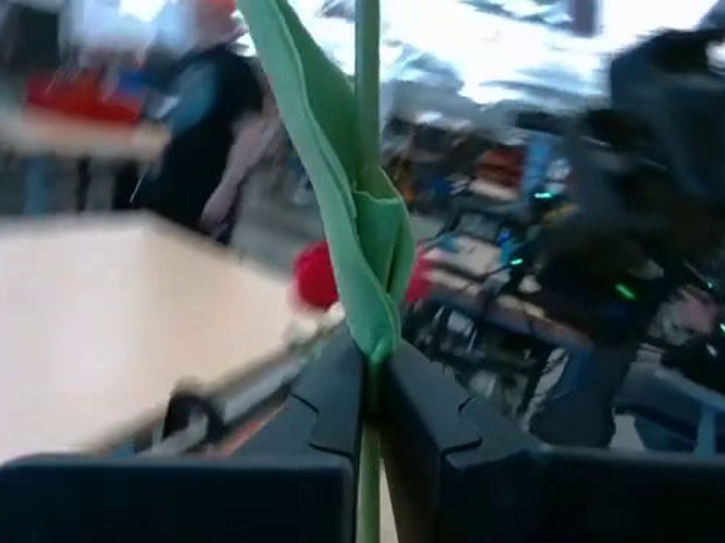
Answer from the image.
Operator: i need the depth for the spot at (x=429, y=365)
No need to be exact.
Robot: It's 9 cm away.
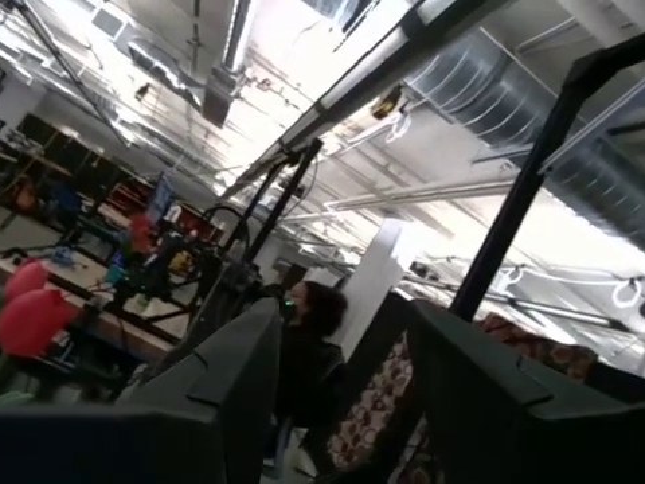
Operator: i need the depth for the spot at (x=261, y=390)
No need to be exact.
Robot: It's 8 cm away.
